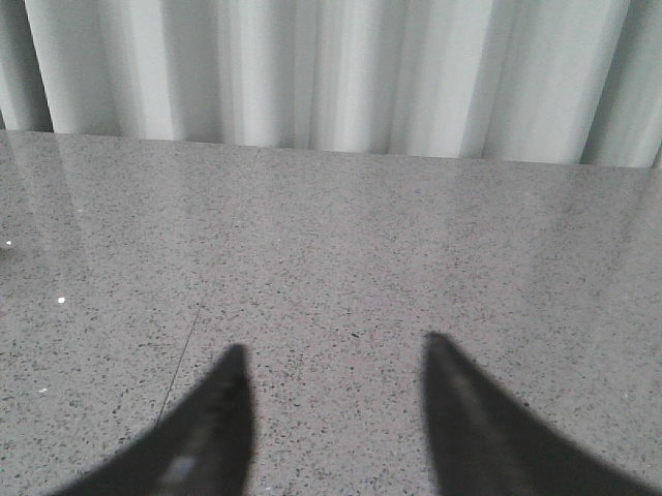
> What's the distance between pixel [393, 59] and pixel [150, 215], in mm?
About 364 mm.
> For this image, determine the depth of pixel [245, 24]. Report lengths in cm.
That's 62.6 cm.
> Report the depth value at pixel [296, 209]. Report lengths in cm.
Pixel [296, 209] sits about 55.2 cm away.
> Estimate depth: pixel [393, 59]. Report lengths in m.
The depth is 0.661 m.
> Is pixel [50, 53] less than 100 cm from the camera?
yes
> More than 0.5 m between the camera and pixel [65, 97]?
yes
